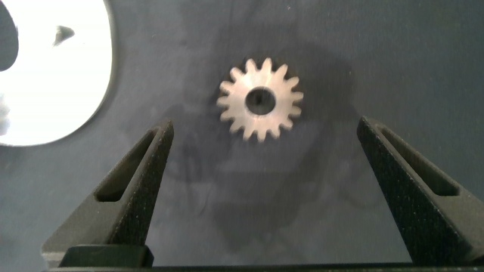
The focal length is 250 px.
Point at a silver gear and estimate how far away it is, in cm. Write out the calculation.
Location: (266, 79)
Opposite edges: (255, 131), (266, 58)
Span in pixels = sqrt((266 - 255)^2 + (131 - 58)^2) = 74 px
Physical span: about 3.8 cm
Distance from the camera = focal length * physical span / span in pixels = 250 * 3.8 / 74 = 12.8 cm
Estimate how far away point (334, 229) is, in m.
0.192
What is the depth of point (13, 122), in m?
0.146
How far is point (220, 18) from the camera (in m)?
0.127
